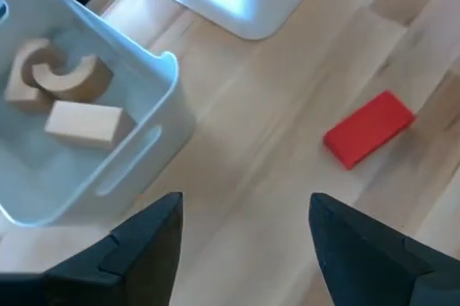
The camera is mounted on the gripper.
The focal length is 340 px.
Operator: After mirroring the image horizontally, which of the two has the smaller x coordinate, the curved plain wood block located at (79, 86) or the red block located at (366, 131)?
Robot: The red block.
Operator: To line up the gripper with the red block located at (366, 131), which way, right or left, should the gripper be moved in the camera's view?
Robot: Right.
Operator: In a list sorted by decreasing x-coordinate, would an object exactly at the image centre come before or after the curved plain wood block located at (79, 86)?
Robot: Before.
